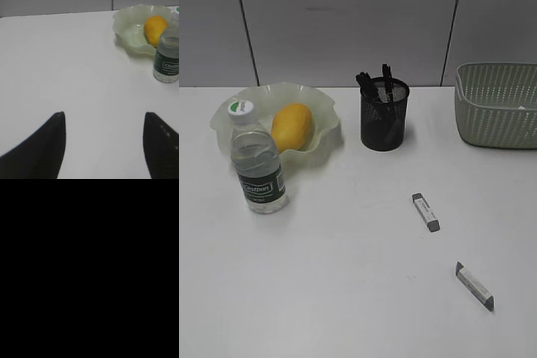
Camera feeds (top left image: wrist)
To reach the bottle at x=170, y=51, the hand has to go right.
To be level with the bottle at x=170, y=51, the gripper must still advance three hundred five millimetres.
